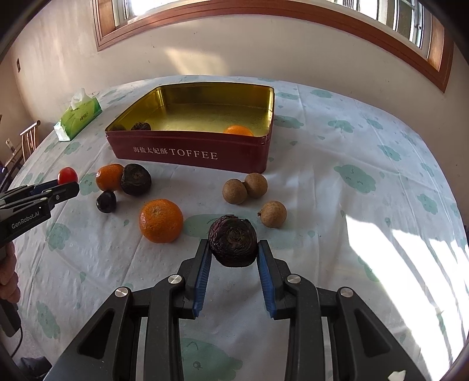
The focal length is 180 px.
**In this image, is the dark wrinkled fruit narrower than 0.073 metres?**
Yes.

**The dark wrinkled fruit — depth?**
0.110 metres.

